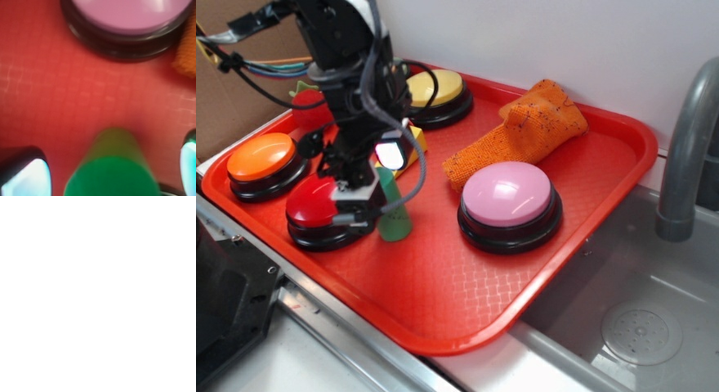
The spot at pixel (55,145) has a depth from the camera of 11.2 centimetres.
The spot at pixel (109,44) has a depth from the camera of 9.9 centimetres.
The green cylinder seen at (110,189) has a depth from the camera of 5.2 centimetres.
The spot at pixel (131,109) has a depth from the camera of 11.0 centimetres.
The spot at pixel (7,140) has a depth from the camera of 11.5 centimetres.
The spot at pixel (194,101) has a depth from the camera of 10.6 centimetres.
